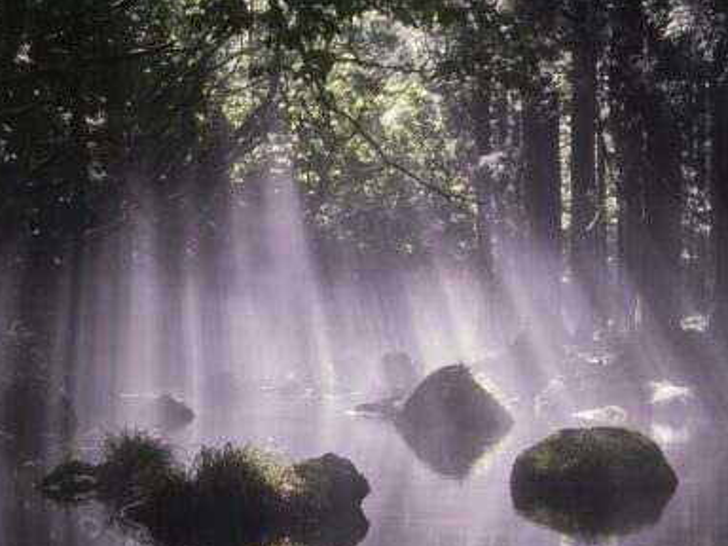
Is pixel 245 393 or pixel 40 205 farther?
pixel 245 393

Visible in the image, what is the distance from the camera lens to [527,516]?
1530 cm

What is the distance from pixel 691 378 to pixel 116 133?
1605 cm

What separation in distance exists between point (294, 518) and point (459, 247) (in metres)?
45.3

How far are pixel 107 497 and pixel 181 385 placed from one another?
107ft

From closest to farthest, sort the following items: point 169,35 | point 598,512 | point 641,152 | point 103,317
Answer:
point 598,512, point 169,35, point 641,152, point 103,317

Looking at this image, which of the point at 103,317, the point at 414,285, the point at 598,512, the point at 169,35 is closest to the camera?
the point at 598,512

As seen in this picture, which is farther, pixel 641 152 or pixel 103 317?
pixel 103 317

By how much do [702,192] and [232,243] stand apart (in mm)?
21186

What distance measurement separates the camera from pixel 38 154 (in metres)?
21.6

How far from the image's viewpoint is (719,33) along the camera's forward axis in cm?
2233

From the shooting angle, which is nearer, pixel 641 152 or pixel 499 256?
pixel 641 152

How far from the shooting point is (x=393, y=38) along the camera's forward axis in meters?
33.5

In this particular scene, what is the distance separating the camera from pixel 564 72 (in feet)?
89.3

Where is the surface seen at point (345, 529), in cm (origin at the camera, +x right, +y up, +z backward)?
(-20, -290, -1427)

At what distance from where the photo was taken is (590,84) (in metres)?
32.0

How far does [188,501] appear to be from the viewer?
1450cm

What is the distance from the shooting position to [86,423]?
28.9 metres

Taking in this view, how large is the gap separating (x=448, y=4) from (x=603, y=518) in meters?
6.23

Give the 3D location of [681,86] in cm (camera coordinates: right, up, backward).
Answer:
(710, 416, -2888)

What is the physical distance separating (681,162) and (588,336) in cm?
1079

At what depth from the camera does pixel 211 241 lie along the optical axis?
47.1 meters

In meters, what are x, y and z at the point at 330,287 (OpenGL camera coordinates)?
(-1.63, -0.71, -62.76)
